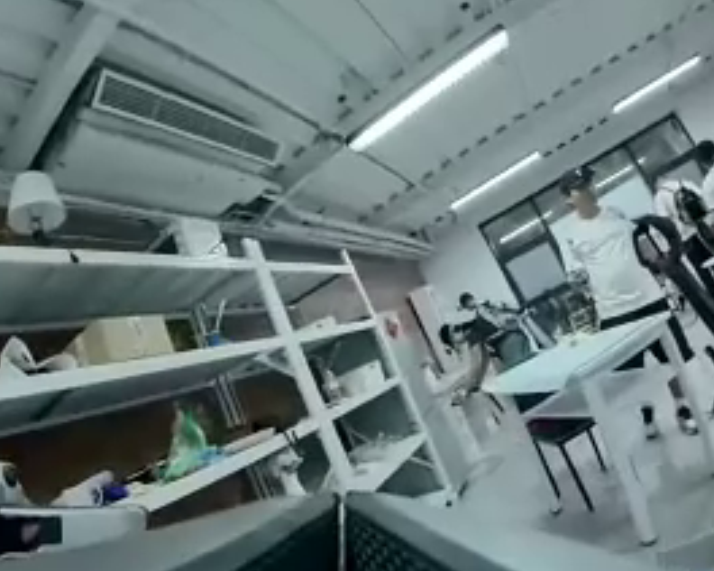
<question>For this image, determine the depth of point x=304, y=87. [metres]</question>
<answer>approx. 2.446 metres</answer>
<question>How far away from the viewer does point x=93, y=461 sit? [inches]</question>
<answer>approx. 58.0 inches</answer>
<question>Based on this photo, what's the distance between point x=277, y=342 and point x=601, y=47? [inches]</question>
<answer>approx. 155.2 inches</answer>
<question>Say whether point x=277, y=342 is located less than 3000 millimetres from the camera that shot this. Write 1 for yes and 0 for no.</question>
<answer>1</answer>
